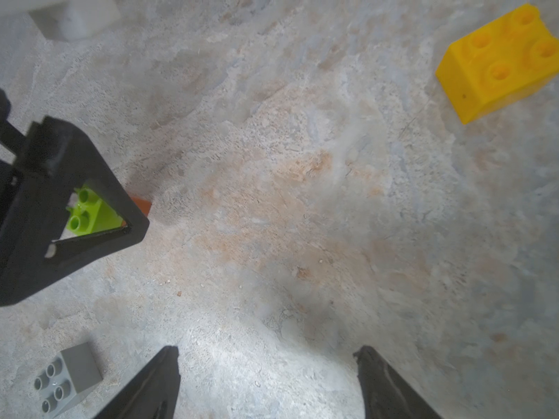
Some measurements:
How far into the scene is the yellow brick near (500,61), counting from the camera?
~11.2 cm
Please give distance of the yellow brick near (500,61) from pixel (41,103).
~36.4 cm
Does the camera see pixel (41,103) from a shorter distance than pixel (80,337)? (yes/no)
no
